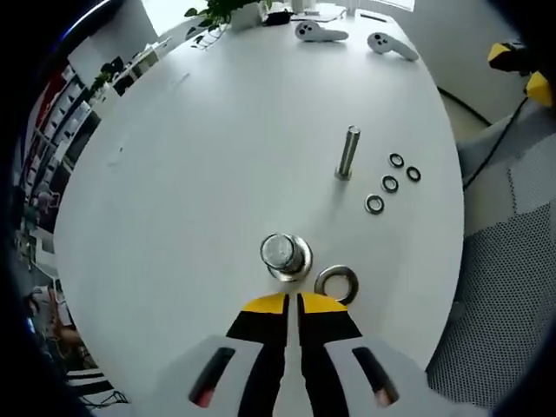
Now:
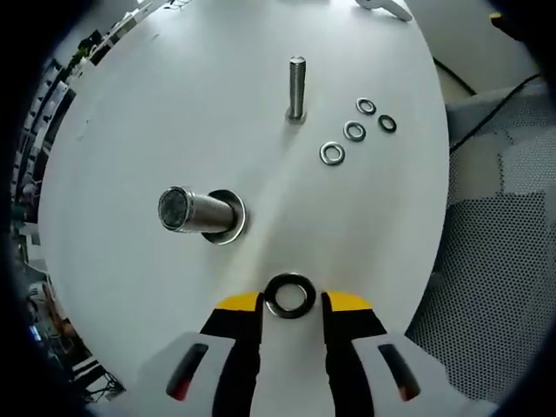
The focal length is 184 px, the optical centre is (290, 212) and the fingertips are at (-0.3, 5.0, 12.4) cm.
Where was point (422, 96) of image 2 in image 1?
[437, 142]
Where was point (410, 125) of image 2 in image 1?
[431, 173]
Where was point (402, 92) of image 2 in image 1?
[421, 141]
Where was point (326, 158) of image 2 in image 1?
[369, 208]
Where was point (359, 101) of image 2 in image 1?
[390, 155]
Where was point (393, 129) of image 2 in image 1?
[418, 178]
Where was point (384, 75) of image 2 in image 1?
[405, 126]
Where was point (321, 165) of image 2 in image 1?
[367, 214]
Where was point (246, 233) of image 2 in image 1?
[309, 271]
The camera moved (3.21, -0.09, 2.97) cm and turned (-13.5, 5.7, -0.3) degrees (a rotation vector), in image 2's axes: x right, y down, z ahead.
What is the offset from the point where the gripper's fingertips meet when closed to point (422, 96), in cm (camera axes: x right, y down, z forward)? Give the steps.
Match in image 1: (437, 142)
Lens distortion: too large to triangulate
Depth by eye ≈ 14.2 cm
Right of the camera ≈ 15.7 cm
Down from the camera ≈ -13.6 cm
Offset = (right, down, depth) − fingertips = (15.7, -13.6, 14.2) − (-0.3, 5.0, 12.4) = (16.0, -18.6, 1.8) cm
Would closing now pinch that exact spot? no
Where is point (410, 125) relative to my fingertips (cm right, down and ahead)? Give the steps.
Match in image 1: (431, 173)
Lens distortion: too large to triangulate
Depth by eye ≈ 13.7 cm
Right of the camera ≈ 11.8 cm
Down from the camera ≈ -8.5 cm
Offset = (right, down, depth) − fingertips = (11.8, -8.5, 13.7) − (-0.3, 5.0, 12.4) = (12.1, -13.5, 1.3) cm
Would closing now pinch that exact spot? no
